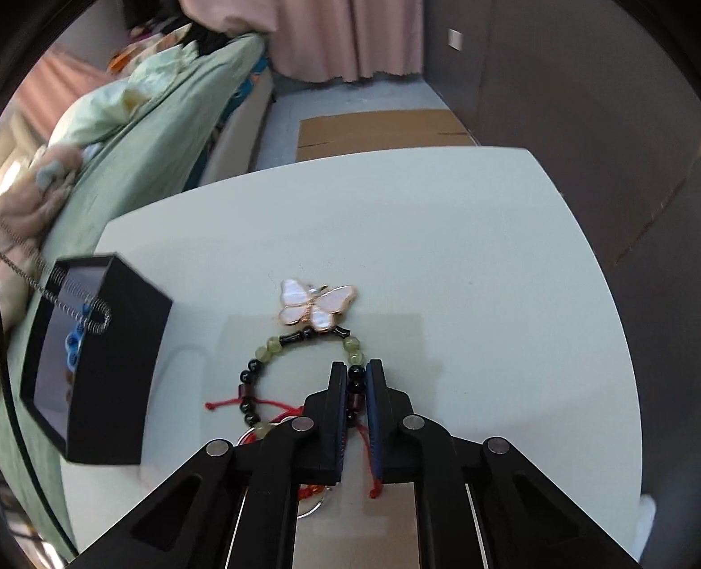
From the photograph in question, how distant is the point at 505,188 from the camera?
166 mm

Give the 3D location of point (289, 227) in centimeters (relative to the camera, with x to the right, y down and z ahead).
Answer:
(-3.9, -3.7, 17.2)

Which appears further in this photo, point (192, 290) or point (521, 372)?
point (192, 290)

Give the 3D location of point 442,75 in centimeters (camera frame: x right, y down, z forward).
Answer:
(41.7, -98.0, 95.4)

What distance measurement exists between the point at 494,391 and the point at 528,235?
101 millimetres

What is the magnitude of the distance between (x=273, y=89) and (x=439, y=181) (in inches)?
55.34

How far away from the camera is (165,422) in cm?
11.9

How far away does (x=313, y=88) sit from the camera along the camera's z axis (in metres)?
1.253

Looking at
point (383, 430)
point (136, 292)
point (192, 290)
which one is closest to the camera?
point (383, 430)

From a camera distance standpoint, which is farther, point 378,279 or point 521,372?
point 378,279

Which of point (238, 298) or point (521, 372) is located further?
point (238, 298)

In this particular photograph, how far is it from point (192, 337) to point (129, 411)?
0.067 m

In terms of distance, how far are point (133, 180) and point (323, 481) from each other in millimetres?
436

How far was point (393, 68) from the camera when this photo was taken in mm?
1110

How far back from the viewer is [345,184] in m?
0.184

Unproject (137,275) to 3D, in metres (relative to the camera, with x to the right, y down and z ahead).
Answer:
(-0.132, -0.008, 0.134)

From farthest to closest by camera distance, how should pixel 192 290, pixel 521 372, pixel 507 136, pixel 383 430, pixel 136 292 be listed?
1. pixel 507 136
2. pixel 192 290
3. pixel 136 292
4. pixel 521 372
5. pixel 383 430

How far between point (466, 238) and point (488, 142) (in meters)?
0.886

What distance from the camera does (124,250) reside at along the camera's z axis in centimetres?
19.1

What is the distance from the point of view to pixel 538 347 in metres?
0.115

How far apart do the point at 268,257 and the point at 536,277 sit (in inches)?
6.31

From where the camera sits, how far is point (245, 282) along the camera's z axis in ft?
0.514

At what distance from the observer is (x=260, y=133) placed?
1013mm
